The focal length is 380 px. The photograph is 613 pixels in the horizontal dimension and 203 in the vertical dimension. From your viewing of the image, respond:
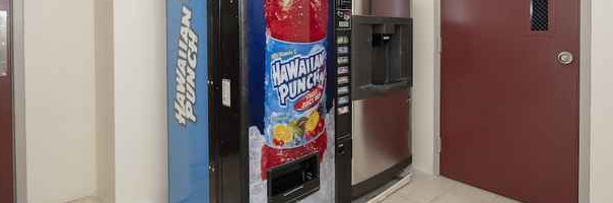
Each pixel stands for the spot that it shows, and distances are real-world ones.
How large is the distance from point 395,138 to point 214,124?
4.76ft

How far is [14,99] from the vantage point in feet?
7.18

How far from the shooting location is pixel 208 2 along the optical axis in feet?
5.16

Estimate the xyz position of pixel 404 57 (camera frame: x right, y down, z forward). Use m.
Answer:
(0.69, -0.31, 2.59)

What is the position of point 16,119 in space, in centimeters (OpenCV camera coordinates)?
(-162, 10, 220)

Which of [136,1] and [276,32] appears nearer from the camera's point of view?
[276,32]

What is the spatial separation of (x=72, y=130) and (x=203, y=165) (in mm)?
1216

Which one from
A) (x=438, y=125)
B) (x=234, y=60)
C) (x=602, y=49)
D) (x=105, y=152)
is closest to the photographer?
(x=234, y=60)

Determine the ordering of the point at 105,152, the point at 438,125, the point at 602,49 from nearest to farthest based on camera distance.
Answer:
the point at 602,49 < the point at 105,152 < the point at 438,125

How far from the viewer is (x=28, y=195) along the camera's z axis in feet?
7.55

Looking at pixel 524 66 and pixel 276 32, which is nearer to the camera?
pixel 276 32

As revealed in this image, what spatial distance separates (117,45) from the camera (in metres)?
2.08

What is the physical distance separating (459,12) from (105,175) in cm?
254

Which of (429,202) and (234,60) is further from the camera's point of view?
(429,202)

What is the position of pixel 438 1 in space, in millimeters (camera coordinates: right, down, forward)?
(970, -730, 2715)

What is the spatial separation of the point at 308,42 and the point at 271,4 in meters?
0.24

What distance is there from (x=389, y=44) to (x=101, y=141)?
76.4 inches

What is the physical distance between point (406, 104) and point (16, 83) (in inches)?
94.6

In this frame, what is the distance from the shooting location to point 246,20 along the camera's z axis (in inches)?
56.9

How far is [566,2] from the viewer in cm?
205

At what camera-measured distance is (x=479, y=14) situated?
8.14 ft

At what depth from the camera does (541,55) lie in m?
2.18

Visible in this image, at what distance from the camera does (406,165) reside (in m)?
2.81
